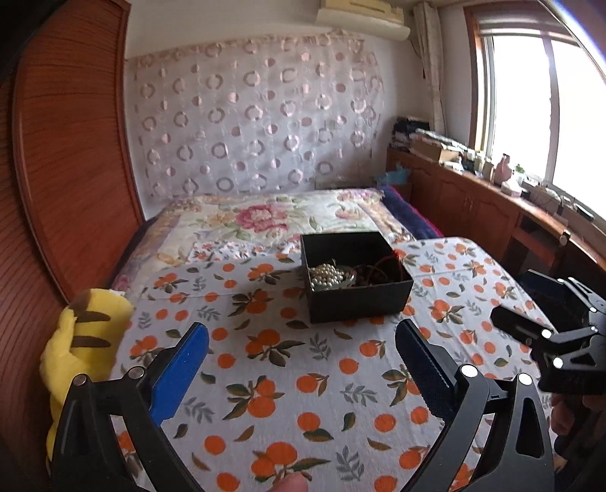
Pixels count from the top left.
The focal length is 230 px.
Tell me the distance from the viewpoint to pixel (467, 94).
Answer:
Roughly 4.0 feet.
Which sits in front relative to the camera, pixel (221, 407) or pixel (172, 326)?
Answer:
Pixel (221, 407).
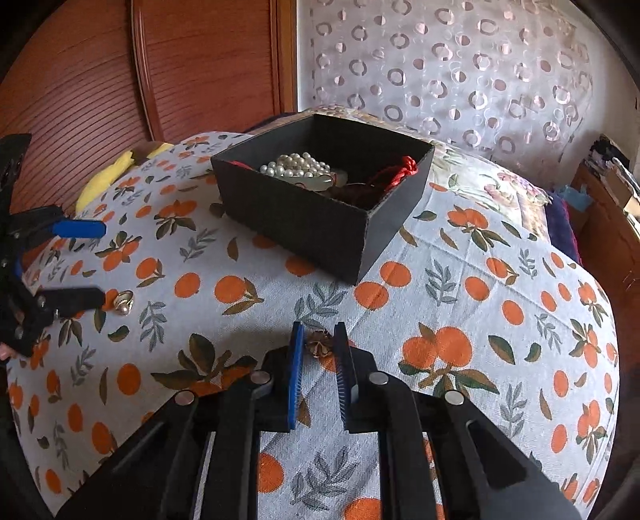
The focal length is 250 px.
Tell me the distance from the viewpoint to pixel (332, 131).
Answer:
Roughly 0.7 feet.
Which sits in front relative to the camera, pixel (119, 208) or pixel (356, 291)?
Answer:
Pixel (356, 291).
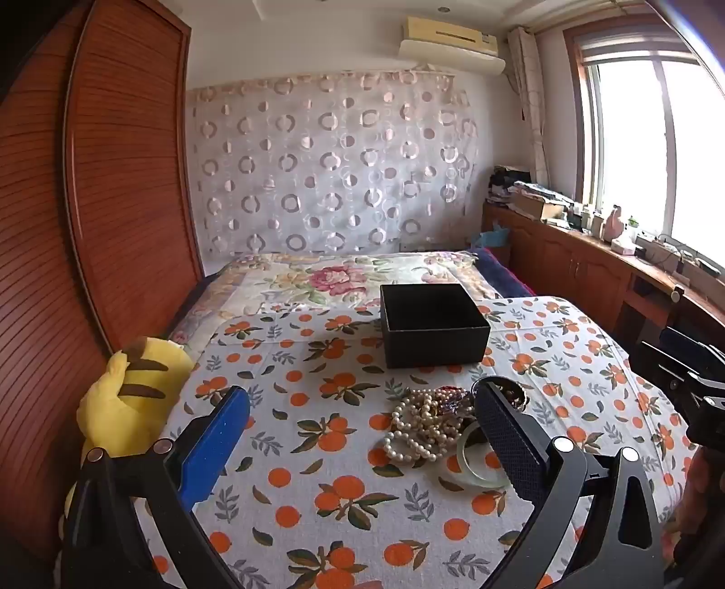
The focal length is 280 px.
Tell me the distance from the viewpoint to pixel (387, 369).
Answer:
Roughly 1.1 feet.
Which sits in front relative to the camera, pixel (395, 110) or pixel (198, 297)?
Answer:
Pixel (198, 297).
